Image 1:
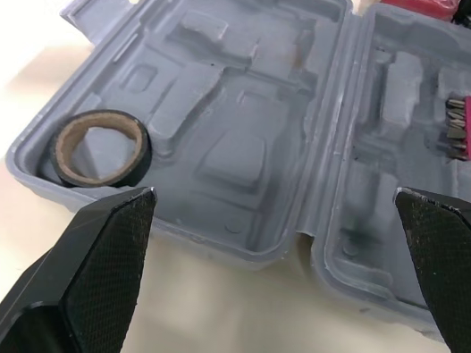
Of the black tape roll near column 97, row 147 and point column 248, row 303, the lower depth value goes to point column 248, row 303.
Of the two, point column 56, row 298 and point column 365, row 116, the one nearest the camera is point column 56, row 298.
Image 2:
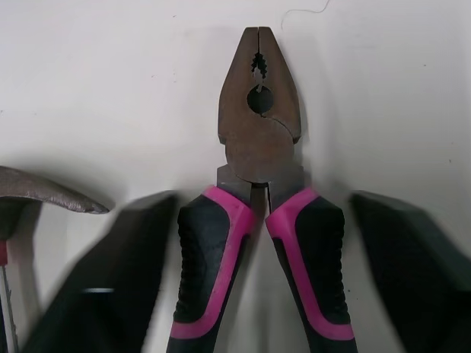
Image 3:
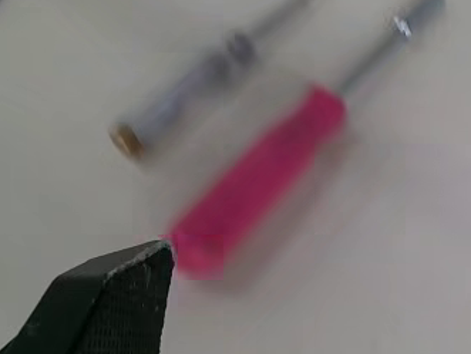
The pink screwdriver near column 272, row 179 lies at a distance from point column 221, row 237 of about 3cm.
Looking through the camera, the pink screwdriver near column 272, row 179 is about 20cm away.
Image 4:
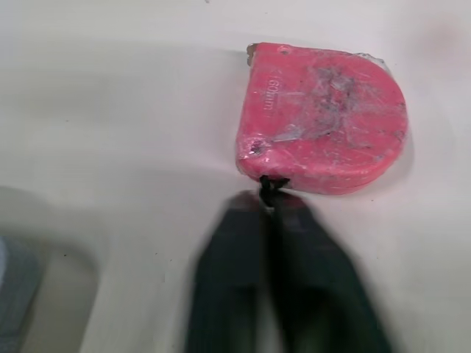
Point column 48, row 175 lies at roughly 10cm from the camera.
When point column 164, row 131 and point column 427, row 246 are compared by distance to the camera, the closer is point column 427, row 246.
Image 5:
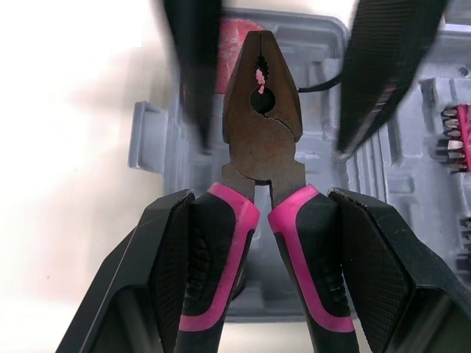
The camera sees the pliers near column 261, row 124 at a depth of 10cm.
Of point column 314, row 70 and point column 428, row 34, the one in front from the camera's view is point column 428, row 34.
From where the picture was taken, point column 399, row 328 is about 6cm away.
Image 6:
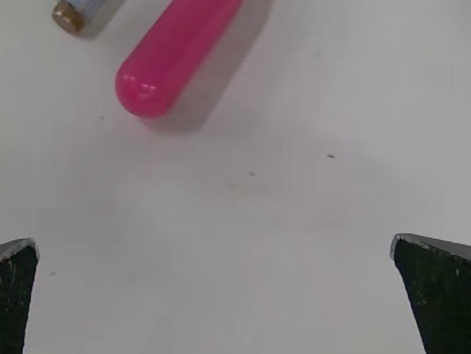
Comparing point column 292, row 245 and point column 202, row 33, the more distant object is point column 202, row 33.
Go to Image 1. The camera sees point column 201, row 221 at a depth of 15cm.
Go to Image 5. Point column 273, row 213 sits 9cm from the camera.
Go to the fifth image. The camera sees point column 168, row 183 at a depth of 17cm.
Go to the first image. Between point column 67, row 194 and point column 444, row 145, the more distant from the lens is point column 444, row 145.
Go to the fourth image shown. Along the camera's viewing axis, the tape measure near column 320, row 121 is 9cm out.
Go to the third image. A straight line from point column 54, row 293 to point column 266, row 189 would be 13cm long.
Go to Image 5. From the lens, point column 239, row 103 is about 10cm away.
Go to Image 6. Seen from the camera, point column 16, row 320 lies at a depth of 8cm.
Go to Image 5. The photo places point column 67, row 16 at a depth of 21cm.
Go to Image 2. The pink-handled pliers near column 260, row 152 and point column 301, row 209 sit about 2cm from each other.
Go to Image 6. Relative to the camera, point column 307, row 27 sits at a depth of 21cm.
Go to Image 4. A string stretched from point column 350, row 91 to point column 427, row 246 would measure 6cm.
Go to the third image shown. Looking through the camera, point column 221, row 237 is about 19cm away.
